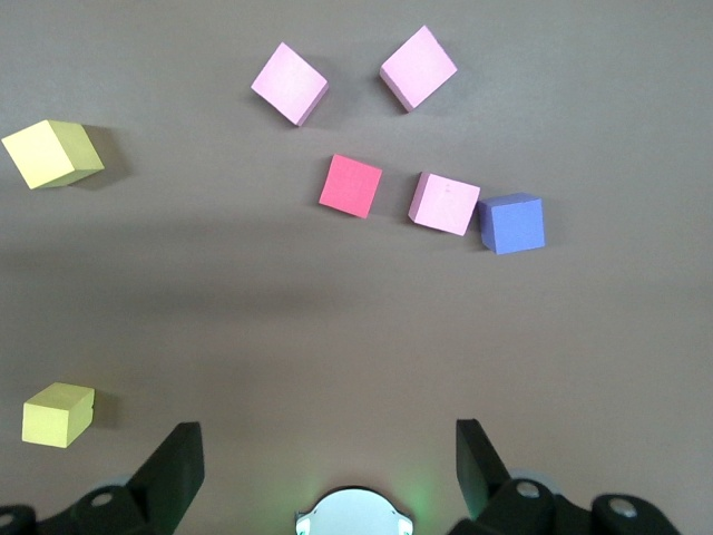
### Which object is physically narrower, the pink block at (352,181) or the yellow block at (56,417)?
the pink block

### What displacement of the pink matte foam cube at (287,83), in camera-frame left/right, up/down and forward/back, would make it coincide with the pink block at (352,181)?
right 7.1cm, then down 10.2cm, then forward 3.2cm

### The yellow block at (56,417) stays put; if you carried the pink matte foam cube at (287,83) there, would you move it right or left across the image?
left

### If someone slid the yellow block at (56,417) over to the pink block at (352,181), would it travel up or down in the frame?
up

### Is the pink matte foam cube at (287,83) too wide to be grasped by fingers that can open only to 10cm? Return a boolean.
false

